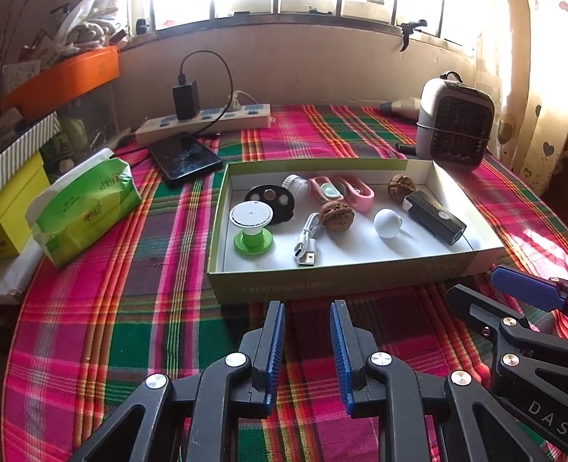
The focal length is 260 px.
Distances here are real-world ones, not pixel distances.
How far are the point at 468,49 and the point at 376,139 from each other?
0.501 metres

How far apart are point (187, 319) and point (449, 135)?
37.3 centimetres

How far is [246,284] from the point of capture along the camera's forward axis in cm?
16.6

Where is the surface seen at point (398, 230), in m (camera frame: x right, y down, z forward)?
(0.100, -0.001, 0.217)

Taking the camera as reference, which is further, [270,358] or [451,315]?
[451,315]

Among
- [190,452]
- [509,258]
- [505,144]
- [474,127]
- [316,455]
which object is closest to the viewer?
[190,452]

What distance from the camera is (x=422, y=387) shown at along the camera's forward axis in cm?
6.2

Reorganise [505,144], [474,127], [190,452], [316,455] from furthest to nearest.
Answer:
[505,144] > [474,127] > [316,455] > [190,452]

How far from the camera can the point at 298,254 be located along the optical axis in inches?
8.14

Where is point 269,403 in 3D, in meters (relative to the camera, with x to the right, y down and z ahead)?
(-0.005, 0.050, 0.065)

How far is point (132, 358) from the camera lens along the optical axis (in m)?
0.150

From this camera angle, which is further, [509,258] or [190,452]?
[509,258]

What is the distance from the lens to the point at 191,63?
473 millimetres

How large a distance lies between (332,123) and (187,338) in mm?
430

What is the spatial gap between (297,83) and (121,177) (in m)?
0.448

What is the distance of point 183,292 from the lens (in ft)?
0.629

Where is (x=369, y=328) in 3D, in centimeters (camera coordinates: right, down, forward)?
(5.8, 6.7, 16.6)

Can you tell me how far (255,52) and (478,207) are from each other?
1.705 feet

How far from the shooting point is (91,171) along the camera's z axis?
234 mm

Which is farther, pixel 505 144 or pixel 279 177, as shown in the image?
pixel 505 144

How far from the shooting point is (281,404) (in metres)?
0.131

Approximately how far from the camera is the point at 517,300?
0.166 meters

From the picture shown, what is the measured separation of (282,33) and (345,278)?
0.544 m
